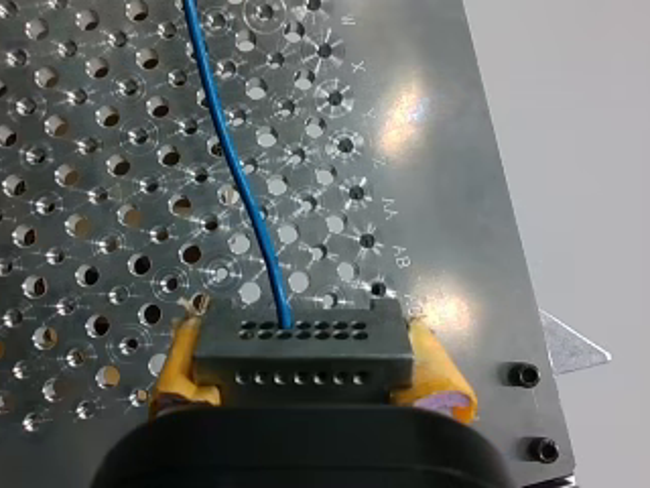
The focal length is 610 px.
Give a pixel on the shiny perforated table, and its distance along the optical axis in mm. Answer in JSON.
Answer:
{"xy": [13, 204], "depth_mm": 232}

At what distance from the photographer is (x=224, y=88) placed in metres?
0.25

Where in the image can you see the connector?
(303,352)

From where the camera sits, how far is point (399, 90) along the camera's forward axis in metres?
0.26

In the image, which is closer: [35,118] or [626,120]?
[35,118]

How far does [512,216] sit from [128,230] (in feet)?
0.51

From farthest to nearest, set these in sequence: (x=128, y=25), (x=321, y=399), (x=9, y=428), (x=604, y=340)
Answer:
(x=604, y=340) > (x=128, y=25) > (x=9, y=428) > (x=321, y=399)

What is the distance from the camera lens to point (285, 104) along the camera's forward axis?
0.25 metres

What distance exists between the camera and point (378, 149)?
25.2cm

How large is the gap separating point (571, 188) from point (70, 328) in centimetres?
21.9

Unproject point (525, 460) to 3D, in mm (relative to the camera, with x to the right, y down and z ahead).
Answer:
(79, 86, 245)

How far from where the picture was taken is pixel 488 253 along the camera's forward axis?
0.25 m

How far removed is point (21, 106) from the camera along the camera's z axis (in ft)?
0.78

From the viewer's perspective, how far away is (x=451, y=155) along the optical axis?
25.5cm

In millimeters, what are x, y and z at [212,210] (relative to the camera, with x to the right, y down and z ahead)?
(-45, -13, 241)

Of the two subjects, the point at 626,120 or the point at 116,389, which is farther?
the point at 626,120

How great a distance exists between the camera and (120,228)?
0.24m

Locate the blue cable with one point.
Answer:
(240, 184)

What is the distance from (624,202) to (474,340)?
97 mm

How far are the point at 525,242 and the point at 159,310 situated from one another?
158 millimetres
